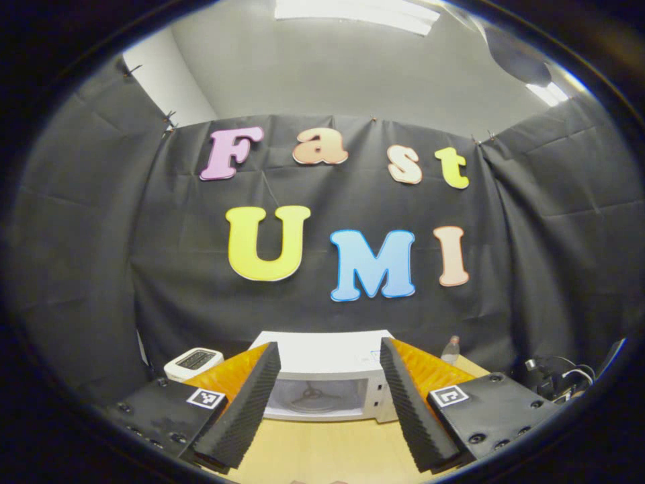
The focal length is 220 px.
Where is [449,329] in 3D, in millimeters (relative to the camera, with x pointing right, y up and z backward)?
(589, -455, -792)

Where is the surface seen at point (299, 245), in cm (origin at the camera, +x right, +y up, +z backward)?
(-8.9, -1.6, -83.8)

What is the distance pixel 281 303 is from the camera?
2.594 ft

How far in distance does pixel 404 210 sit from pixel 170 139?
4.425 ft

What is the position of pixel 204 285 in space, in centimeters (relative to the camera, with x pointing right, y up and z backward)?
(-48.0, -19.6, -76.2)

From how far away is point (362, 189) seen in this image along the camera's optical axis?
907 millimetres

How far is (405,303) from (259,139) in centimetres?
110.1

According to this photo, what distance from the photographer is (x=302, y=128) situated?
94.9cm

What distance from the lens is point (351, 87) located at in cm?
175.0

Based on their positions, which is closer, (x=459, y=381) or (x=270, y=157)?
(x=459, y=381)

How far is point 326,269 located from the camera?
836mm

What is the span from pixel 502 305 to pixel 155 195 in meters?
1.866

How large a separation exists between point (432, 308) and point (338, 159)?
876 millimetres

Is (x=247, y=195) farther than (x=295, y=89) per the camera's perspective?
No

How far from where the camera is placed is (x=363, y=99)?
1.889 m

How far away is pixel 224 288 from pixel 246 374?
768mm

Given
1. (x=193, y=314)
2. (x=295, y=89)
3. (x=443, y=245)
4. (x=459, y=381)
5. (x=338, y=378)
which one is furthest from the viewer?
(x=295, y=89)

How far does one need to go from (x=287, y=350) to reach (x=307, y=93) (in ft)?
8.596

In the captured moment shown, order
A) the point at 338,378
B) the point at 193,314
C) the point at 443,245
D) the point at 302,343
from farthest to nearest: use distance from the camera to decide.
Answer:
the point at 443,245
the point at 193,314
the point at 302,343
the point at 338,378

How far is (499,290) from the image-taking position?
0.806m

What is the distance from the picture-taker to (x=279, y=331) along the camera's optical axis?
2.518 feet

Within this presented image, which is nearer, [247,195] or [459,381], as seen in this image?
[459,381]

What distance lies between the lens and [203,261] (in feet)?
2.569
